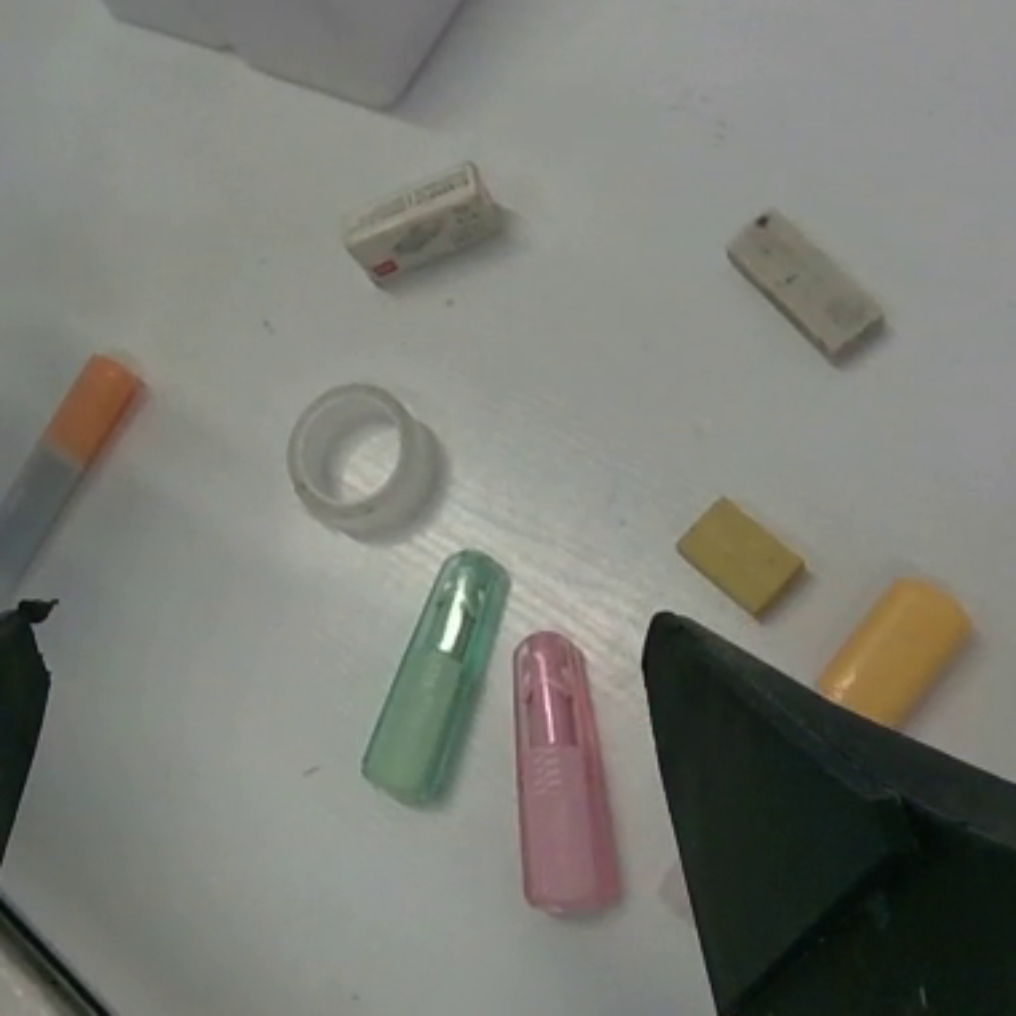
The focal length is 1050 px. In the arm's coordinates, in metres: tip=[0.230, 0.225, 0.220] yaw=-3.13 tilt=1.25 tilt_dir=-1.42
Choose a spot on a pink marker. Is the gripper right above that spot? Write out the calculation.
Pink marker: at (568, 848)
Going straight down, the gripper lands at: (618, 778)
Offset right in the picture: about -0.014 m
Offset up in the picture: about -0.021 m
Picture right, in the arm's axes = (cos(yaw), sin(yaw)) = (cos(-3.13), sin(-3.13)) = (-1.000, -0.012)
Picture up, in the arm's axes = (-sin(yaw), cos(yaw)) = (0.012, -1.000)
Move = offset right * picture right + offset up * picture up = -0.014 * (-1.000, -0.012) + (-0.021) * (0.012, -1.000) = (0.014, 0.021) m
Goal = tip + move = (0.230, 0.225) + (0.014, 0.021) = (0.244, 0.246) m
Distance to move = sqrt(0.014^2 + 0.021^2) = 0.025 m
Lined up (within 0.02 m)? 0.025 >= 0.02, so no
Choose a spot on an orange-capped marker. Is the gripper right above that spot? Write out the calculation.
Orange-capped marker: at (94, 407)
Going straight down, the gripper lands at: (618, 778)
Offset right in the picture: about -0.198 m
Offset up in the picture: about 0.152 m
Picture right, in the arm's axes = (cos(yaw), sin(yaw)) = (cos(-3.13), sin(-3.13)) = (-1.000, -0.012)
Picture up, in the arm's axes = (-sin(yaw), cos(yaw)) = (0.012, -1.000)
Move = offset right * picture right + offset up * picture up = -0.198 * (-1.000, -0.012) + 0.152 * (0.012, -1.000) = (0.200, -0.150) m
Goal = tip + move = (0.230, 0.225) + (0.200, -0.150) = (0.430, 0.075) m
Distance to move = sqrt(0.200^2 + (-0.150)^2) = 0.250 m
Lined up (within 0.02 m)? 0.250 >= 0.02, so no
